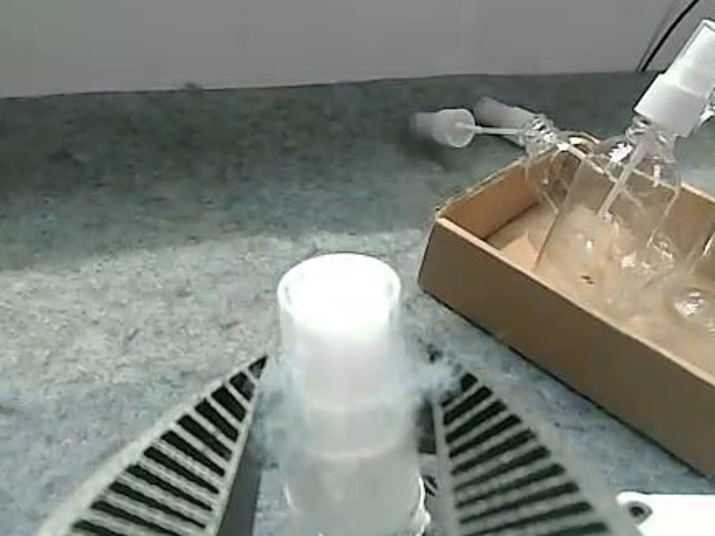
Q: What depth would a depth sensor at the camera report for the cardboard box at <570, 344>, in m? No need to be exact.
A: Around 0.33 m
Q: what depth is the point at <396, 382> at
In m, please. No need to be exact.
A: Around 0.11 m
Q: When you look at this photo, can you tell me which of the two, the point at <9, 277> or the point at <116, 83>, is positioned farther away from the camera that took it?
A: The point at <116, 83>
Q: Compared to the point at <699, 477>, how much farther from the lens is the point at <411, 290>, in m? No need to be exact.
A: Around 0.06 m
